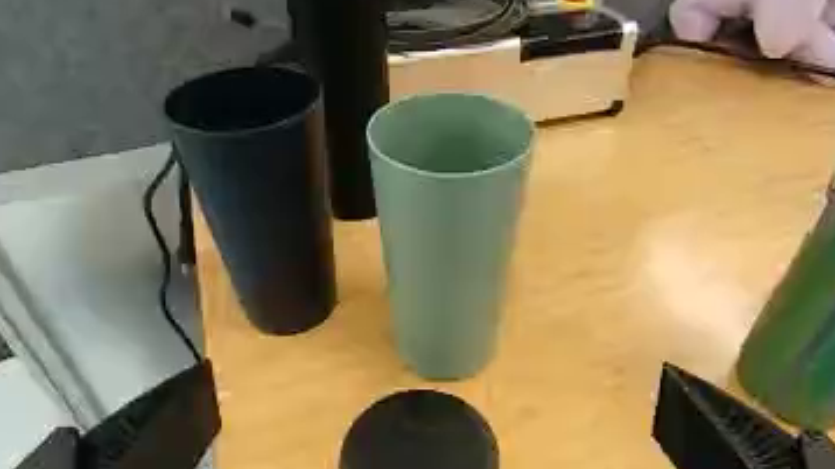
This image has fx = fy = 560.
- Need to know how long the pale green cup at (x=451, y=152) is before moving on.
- roughly 17.9 centimetres
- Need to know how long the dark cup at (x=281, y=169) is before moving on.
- roughly 17.8 centimetres
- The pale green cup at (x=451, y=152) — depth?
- roughly 34.3 centimetres
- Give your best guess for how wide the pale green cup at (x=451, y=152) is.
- roughly 7.1 centimetres
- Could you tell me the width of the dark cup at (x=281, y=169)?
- roughly 7.2 centimetres
